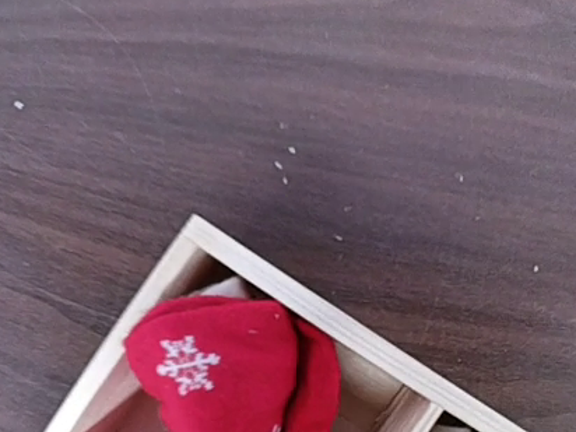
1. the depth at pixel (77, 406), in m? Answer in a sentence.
Pixel (77, 406) sits 0.126 m from the camera.
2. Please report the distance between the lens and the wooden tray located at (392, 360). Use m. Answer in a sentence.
The camera is separated from the wooden tray located at (392, 360) by 0.122 m.
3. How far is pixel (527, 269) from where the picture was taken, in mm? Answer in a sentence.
Measured from the camera, pixel (527, 269) is 173 mm away.
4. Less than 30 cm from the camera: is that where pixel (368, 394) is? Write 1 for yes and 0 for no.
1
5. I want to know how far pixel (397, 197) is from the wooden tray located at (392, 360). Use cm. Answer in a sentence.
From pixel (397, 197) to the wooden tray located at (392, 360) it is 7.9 cm.
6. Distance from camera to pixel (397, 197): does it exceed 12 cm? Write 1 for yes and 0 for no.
1
